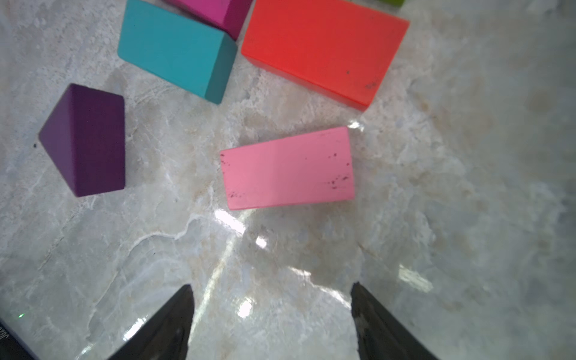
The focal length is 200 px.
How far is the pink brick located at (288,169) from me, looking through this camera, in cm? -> ~9.2 centimetres
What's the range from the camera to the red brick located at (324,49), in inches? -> ~3.2 inches
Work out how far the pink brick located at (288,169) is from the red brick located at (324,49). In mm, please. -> ~48 millimetres
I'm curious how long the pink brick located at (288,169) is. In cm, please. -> ~6.1 centimetres
